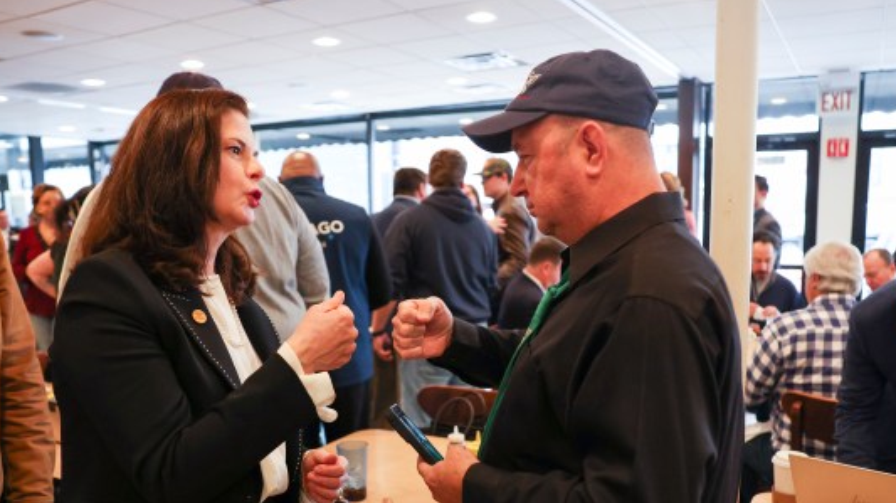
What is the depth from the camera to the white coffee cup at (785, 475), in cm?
207.4
